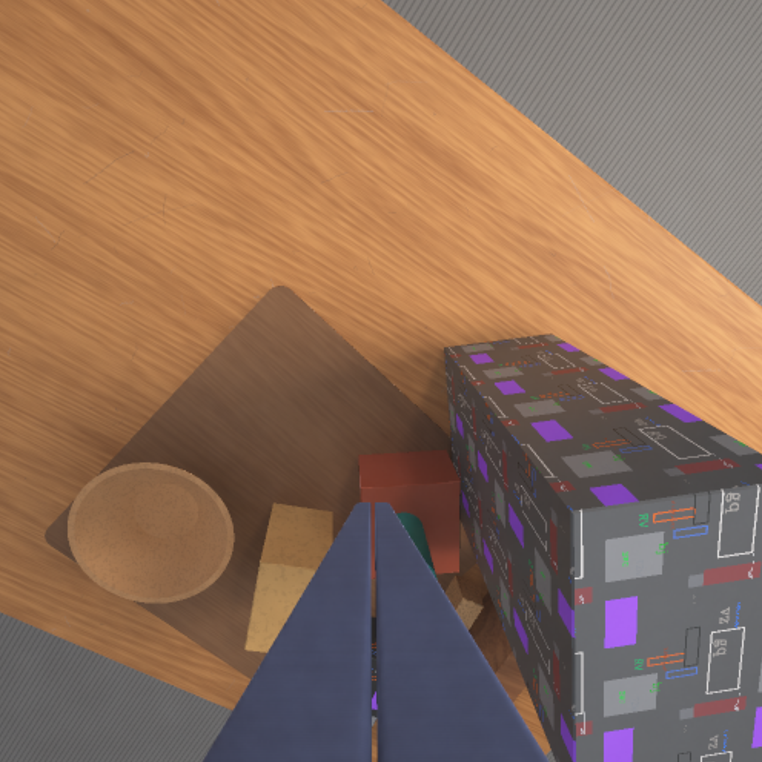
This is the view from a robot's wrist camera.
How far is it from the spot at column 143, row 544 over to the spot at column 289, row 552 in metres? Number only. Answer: 0.12
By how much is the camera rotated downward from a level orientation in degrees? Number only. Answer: 72
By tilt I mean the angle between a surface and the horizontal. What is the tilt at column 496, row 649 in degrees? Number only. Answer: 90
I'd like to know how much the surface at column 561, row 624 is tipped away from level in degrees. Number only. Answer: 90
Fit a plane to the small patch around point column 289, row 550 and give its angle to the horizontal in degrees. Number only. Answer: 90
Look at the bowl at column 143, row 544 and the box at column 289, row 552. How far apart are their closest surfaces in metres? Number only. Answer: 0.02
